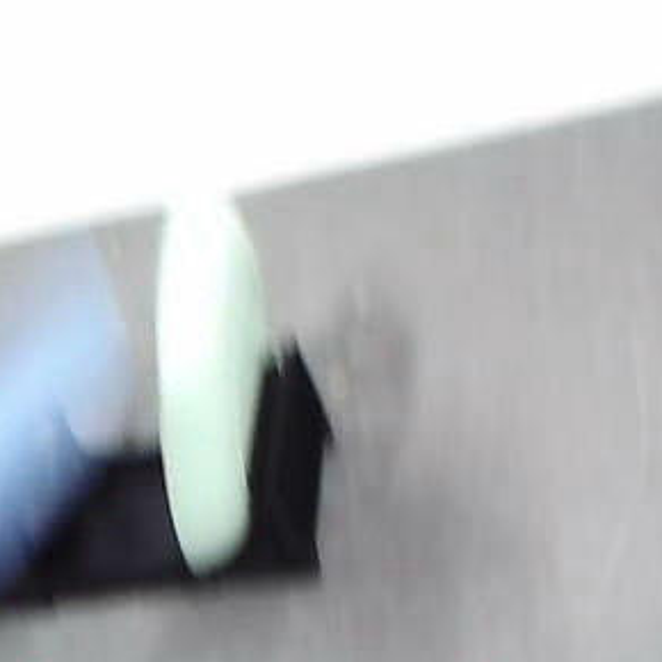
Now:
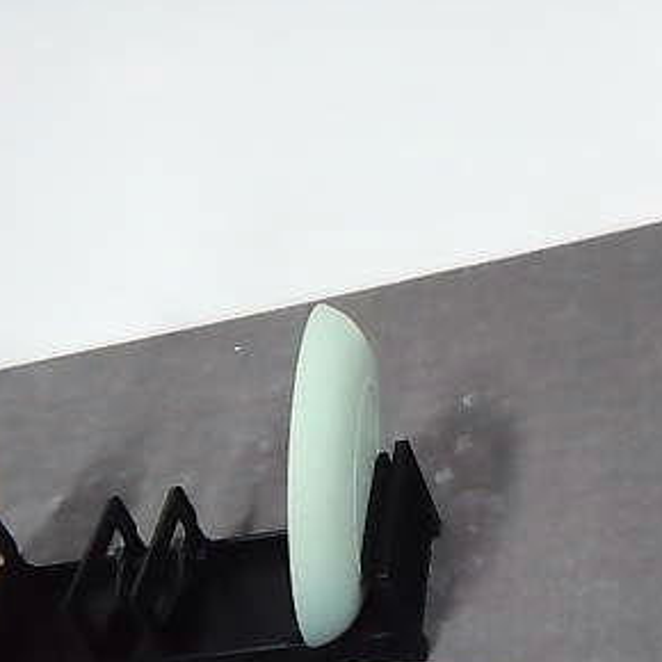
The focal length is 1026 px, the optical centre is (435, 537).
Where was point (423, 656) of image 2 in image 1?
[315, 570]
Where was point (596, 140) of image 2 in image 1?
[495, 21]
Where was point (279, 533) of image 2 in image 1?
[155, 441]
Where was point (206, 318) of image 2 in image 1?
[77, 211]
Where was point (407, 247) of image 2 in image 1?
[295, 136]
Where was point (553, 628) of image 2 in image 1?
[450, 542]
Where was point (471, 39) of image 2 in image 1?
out of view
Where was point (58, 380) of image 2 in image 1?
out of view
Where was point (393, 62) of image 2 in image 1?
out of view
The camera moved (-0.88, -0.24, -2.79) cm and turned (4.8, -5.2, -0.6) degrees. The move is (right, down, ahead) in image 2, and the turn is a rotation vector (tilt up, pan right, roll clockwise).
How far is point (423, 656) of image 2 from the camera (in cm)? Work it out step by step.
Same point in image 1: (315, 570)
Lens distortion: small
With the camera's turn undone = (315, 570) rotated by (-4.8, 5.2, 0.6) degrees = (407, 655)
Shift in x = 407 - 423 = -16 px
Pixels from centre = 407 - 435 = -28 px
Depth = (focal length × move right - pixels from centre × move ahead) / shift = (1026 × (-0.88) - (-28) × (-2.79)) / (-16) = (-902.88 - 78.12) / (-16) = -981 / (-16) = 61.3 cm
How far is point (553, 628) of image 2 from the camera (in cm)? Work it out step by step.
Same point in image 1: (450, 542)
Lens distortion: small
With the camera's turn undone = (450, 542) rotated by (-4.8, 5.2, 0.6) degrees = (543, 629)
Shift in x = 543 - 553 = -10 px
Pixels from centre = 543 - 435 = 108 px
Depth = (focal length × move right - pixels from centre × move ahead) / shift = (1026 × (-0.88) - 108 × (-2.79)) / (-10) = (-902.88 - (-301.32)) / (-10) = -601.56 / (-10) = 60.2 cm
